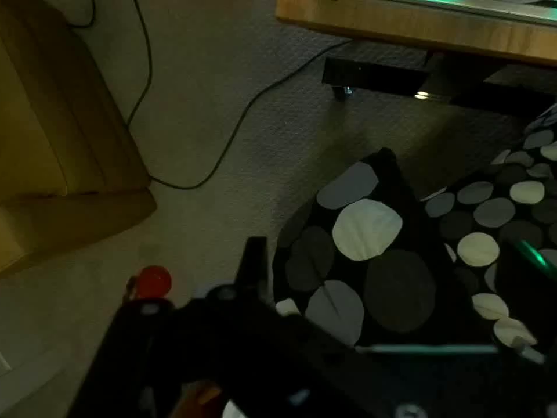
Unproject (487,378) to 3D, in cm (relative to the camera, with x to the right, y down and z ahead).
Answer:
(4.3, 3.5, 8.6)

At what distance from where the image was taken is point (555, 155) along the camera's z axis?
0.591 metres

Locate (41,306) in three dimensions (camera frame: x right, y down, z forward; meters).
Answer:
(-0.914, 0.376, 1.697)

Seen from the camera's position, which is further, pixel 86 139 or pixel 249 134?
pixel 249 134

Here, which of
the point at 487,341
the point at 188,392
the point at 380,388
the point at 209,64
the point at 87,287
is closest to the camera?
the point at 380,388

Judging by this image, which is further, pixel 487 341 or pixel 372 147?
pixel 372 147

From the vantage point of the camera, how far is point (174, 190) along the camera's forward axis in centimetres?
150.1

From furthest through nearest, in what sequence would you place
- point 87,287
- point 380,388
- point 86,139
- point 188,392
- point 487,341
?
point 87,287 > point 86,139 > point 188,392 > point 487,341 > point 380,388

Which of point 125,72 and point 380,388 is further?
point 125,72

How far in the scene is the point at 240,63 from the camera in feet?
4.499

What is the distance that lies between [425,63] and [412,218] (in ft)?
2.180

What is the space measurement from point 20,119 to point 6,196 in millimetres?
215

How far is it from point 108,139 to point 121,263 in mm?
474

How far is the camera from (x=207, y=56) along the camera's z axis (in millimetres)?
1393

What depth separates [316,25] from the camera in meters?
0.593

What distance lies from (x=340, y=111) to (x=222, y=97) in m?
0.390

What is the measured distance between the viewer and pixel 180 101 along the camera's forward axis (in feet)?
4.725

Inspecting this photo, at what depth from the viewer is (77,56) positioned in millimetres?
1403

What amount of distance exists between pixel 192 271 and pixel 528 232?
1.166 metres

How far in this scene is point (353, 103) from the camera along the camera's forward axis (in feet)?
4.264

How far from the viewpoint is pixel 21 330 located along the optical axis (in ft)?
5.511

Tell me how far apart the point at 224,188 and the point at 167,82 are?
15.72 inches

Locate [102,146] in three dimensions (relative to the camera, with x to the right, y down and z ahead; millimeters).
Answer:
(-533, -190, 1330)
